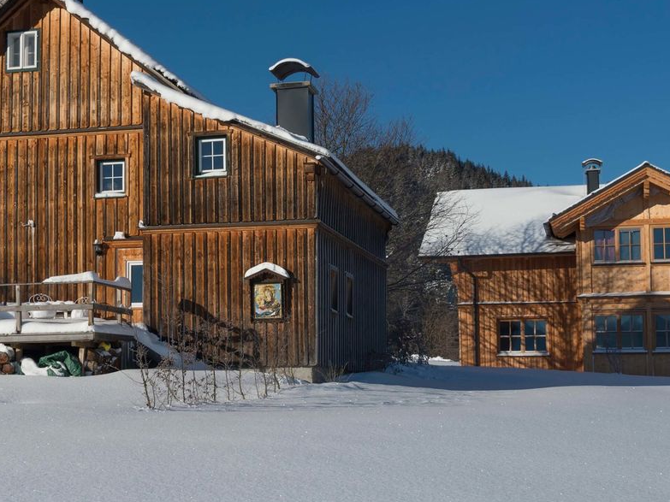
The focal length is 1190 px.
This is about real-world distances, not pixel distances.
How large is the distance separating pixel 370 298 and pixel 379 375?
3664 millimetres

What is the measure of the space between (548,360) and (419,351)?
12.2ft

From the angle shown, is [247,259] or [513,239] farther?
[513,239]

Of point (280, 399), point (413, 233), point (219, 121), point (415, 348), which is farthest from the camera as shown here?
point (413, 233)

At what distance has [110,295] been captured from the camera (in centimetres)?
2228

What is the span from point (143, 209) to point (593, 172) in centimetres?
1851

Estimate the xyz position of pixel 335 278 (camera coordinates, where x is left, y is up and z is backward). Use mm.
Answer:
(6, -527, -23269)

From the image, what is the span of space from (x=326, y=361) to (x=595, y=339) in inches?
488

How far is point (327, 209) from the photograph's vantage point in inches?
879

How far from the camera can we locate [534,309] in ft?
113

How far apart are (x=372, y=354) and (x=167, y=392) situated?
12137mm

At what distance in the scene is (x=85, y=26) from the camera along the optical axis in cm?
2278

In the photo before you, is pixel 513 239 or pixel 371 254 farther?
pixel 513 239

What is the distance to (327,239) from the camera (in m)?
22.5

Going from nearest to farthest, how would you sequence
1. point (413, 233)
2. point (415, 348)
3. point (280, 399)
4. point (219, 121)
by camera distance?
1. point (280, 399)
2. point (219, 121)
3. point (415, 348)
4. point (413, 233)

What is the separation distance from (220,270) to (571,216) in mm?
13330

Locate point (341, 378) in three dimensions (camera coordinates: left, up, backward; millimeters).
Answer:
(-115, -2327, -22116)

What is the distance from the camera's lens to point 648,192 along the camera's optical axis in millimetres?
31582

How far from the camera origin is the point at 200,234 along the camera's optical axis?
2161cm

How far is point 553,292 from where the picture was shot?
34343 mm

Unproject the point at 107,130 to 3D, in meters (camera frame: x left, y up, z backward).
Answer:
(4.37, 2.31, -22.66)

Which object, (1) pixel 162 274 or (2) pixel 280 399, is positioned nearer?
(2) pixel 280 399

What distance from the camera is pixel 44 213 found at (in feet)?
75.0
